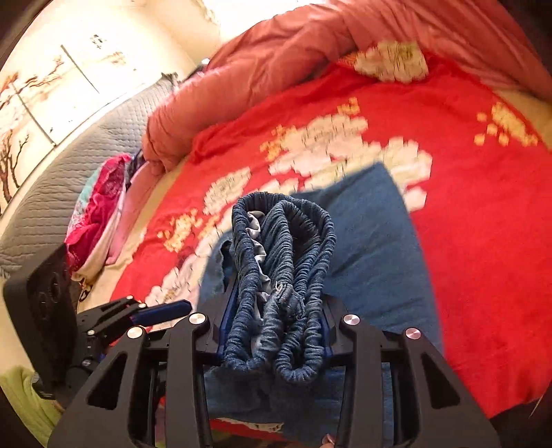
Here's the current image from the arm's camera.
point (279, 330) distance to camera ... 8.1 centimetres.
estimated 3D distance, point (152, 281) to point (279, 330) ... 32.4 centimetres.
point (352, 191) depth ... 18.1 centimetres.
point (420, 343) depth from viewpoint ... 5.2 centimetres.
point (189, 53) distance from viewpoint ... 194.4 centimetres.
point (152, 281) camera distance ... 31.9 centimetres.
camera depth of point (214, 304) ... 8.7 centimetres.
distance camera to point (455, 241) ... 11.7 centimetres.
